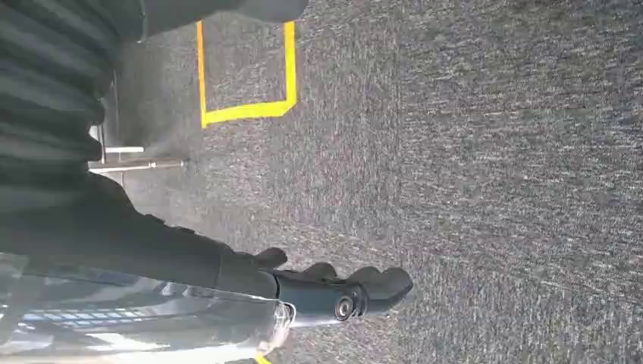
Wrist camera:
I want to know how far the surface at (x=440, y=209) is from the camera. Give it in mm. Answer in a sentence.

The distance from the camera to the surface at (x=440, y=209) is 619 millimeters.

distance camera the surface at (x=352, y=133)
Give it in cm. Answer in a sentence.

Measured from the camera, the surface at (x=352, y=133) is 73.8 centimeters away.

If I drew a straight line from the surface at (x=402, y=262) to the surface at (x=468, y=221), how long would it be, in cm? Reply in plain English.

Straight-line distance, the surface at (x=402, y=262) to the surface at (x=468, y=221): 17.2 centimeters.

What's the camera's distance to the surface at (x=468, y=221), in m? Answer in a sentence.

Relative to the camera, the surface at (x=468, y=221) sits at a depth of 0.587 meters.

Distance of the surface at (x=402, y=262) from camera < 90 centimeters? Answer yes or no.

yes

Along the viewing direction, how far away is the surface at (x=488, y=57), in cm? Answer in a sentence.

The distance between the lens and the surface at (x=488, y=57) is 52.6 centimeters.

